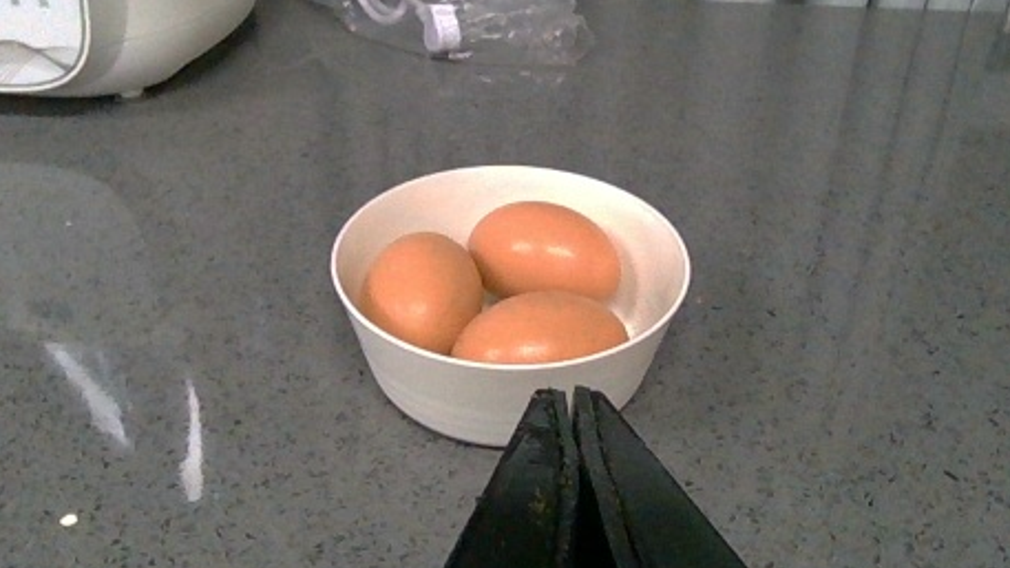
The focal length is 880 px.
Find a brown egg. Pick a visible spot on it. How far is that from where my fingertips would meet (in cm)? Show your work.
Where the fingertips would meet: at (545, 416), depth: about 10.0 cm
Brown egg: at (531, 328), depth: about 26.5 cm
Ahead = object depth - fingertip depth = 26.5 - 10.0 = 16.5 cm
Right of the fingertips: about 0.9 cm
Down from the fingertips: about 1.0 cm
Distance = sqrt(ahead^2 + right^2 + down^2) = sqrt(16.5^2 + 0.9^2 + 1.0^2) = 16.6 cm
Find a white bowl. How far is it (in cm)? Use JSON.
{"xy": [467, 401], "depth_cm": 25.9}
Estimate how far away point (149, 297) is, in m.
0.351
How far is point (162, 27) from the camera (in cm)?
48.5
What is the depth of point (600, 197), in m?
0.332
